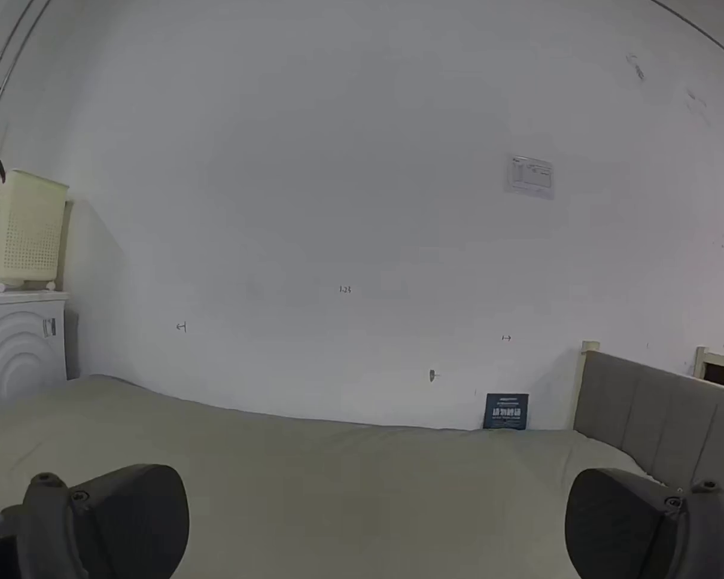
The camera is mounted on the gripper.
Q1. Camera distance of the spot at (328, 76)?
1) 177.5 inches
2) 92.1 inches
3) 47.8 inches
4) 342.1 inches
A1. 3

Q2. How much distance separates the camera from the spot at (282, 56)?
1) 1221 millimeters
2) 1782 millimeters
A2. 1

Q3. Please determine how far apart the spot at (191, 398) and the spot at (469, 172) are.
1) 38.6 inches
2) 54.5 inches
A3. 2

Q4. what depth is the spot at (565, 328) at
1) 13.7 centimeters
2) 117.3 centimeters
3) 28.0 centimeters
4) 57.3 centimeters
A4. 2

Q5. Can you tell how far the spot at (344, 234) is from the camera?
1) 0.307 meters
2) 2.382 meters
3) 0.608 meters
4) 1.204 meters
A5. 4

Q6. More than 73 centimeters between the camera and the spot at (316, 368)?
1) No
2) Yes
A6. 2

